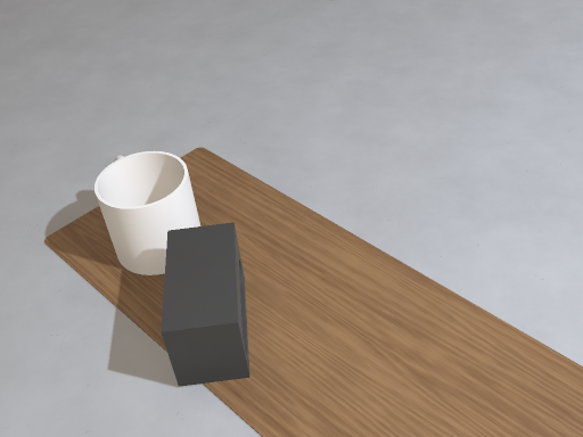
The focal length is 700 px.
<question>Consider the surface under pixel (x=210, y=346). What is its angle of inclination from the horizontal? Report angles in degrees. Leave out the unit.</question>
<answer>90</answer>
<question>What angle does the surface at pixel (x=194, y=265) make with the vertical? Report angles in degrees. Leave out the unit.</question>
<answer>90</answer>
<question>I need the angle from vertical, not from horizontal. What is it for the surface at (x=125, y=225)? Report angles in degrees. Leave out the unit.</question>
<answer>0</answer>
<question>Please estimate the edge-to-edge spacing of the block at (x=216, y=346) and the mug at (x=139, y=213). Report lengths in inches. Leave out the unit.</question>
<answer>0.8</answer>
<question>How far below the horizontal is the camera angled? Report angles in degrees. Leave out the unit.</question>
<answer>41</answer>
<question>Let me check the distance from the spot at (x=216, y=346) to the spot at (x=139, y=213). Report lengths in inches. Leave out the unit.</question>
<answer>5.7</answer>
